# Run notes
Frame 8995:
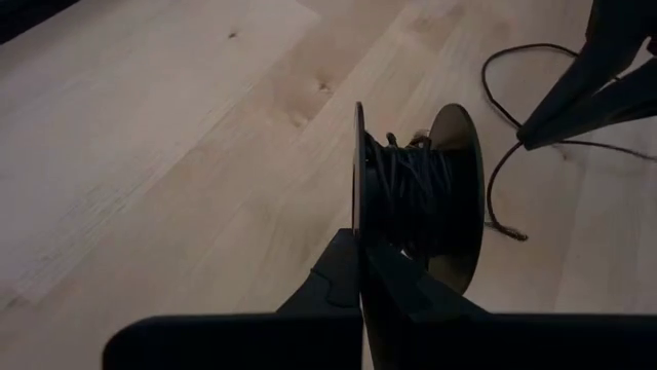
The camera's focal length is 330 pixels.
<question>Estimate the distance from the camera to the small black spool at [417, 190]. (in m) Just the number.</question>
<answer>0.110</answer>
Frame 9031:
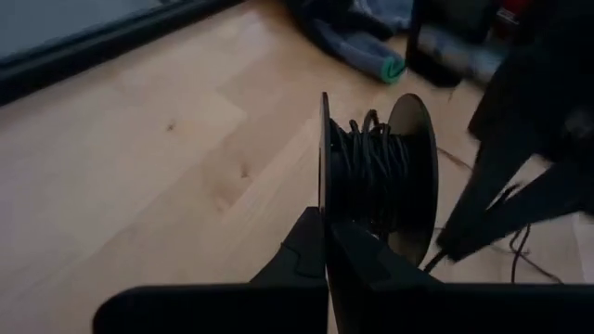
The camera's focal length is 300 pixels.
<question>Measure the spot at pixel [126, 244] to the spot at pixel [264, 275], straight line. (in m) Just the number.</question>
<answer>0.157</answer>
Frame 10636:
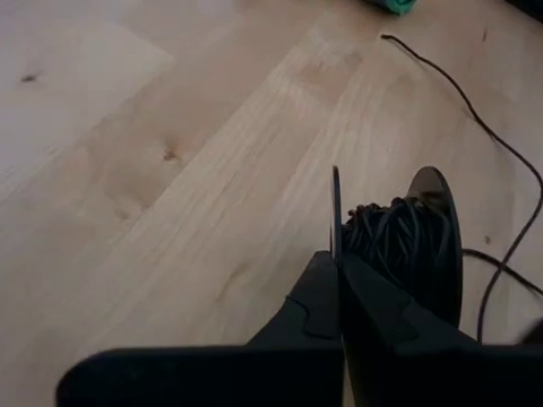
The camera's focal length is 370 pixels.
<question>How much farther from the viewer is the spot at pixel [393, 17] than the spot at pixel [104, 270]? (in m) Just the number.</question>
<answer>0.161</answer>
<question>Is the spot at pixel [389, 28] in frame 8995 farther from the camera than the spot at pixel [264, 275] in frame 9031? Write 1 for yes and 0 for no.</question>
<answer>1</answer>
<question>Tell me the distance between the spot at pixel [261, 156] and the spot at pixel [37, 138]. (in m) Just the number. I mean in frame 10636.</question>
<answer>0.097</answer>
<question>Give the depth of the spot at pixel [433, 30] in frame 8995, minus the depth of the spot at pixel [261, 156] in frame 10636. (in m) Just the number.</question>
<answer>0.077</answer>
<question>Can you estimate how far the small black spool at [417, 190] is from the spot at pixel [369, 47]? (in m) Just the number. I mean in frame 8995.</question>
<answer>0.169</answer>
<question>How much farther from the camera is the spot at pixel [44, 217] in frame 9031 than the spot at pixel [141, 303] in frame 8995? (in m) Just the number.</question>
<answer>0.028</answer>
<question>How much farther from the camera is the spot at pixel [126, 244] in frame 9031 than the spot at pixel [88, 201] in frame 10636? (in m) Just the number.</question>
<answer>0.027</answer>
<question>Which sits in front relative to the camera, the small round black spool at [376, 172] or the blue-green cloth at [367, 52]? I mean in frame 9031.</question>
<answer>small round black spool</answer>
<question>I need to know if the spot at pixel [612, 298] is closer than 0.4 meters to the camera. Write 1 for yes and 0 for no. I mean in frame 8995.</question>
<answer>1</answer>
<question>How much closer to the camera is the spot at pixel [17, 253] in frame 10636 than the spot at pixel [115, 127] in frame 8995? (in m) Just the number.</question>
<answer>0.043</answer>
